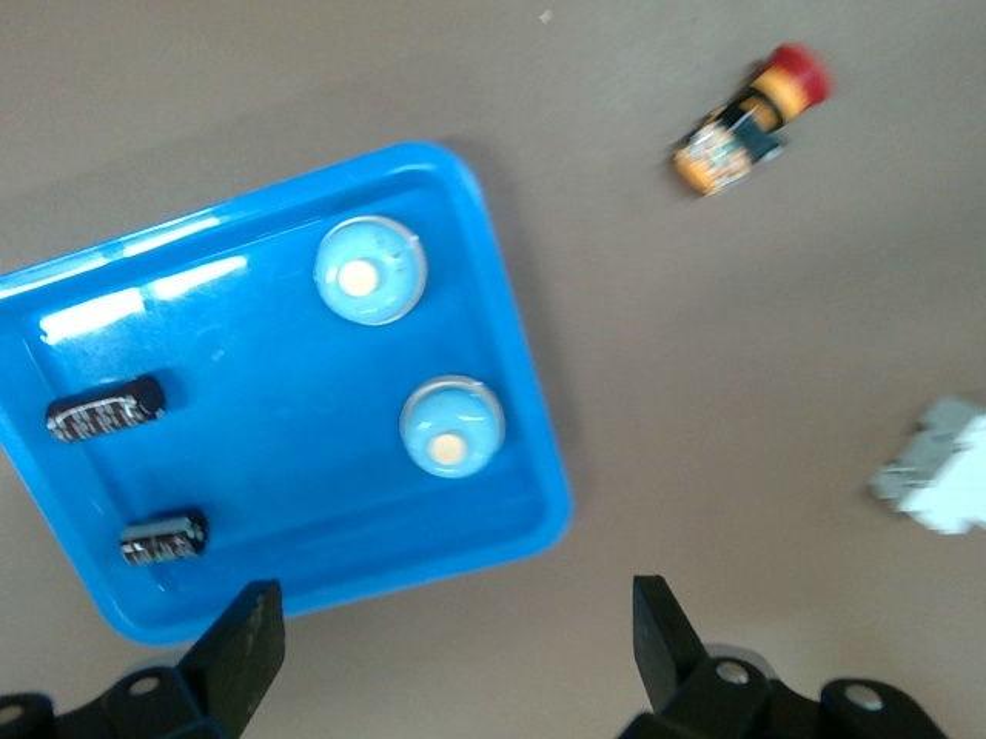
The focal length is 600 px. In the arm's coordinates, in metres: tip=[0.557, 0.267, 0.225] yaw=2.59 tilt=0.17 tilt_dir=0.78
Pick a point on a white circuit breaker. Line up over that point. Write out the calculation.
White circuit breaker: pixel (932, 484)
Where the gripper would land: (490, 366)
Offset right in the picture ≈ 0.273 m
Offset up in the picture ≈ -0.070 m
Picture right, in the arm's axes = (cos(yaw), sin(yaw)) = (cos(2.59), sin(2.59)) = (-0.852, 0.524)
Picture up, in the arm's axes = (-sin(yaw), cos(yaw)) = (-0.524, -0.852)
Move = offset right * picture right + offset up * picture up = 0.273 * (-0.852, 0.524) + (-0.070) * (-0.524, -0.852) = (-0.196, 0.203) m
New position = tip + move = (0.557, 0.267) + (-0.196, 0.203) = (0.361, 0.470) m
Distance to move = sqrt((-0.196)^2 + 0.203^2) = 0.282 m
Lined up before the move (within 0.02 m)? 0.282 >= 0.02, so no
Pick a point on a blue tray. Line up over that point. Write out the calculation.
Blue tray: pixel (275, 439)
Where the gripper would land: (490, 366)
Offset right in the picture ≈ -0.144 m
Offset up in the picture ≈ -0.050 m
Picture right, in the arm's axes = (cos(yaw), sin(yaw)) = (cos(2.59), sin(2.59)) = (-0.852, 0.524)
Picture up, in the arm's axes = (-sin(yaw), cos(yaw)) = (-0.524, -0.852)
Move = offset right * picture right + offset up * picture up = -0.144 * (-0.852, 0.524) + (-0.050) * (-0.524, -0.852) = (0.149, -0.033) m
New position = tip + move = (0.557, 0.267) + (0.149, -0.033) = (0.706, 0.234) m
Distance to move = sqrt(0.149^2 + (-0.033)^2) = 0.153 m
Lined up before the move (within 0.02 m)? 0.153 >= 0.02, so no
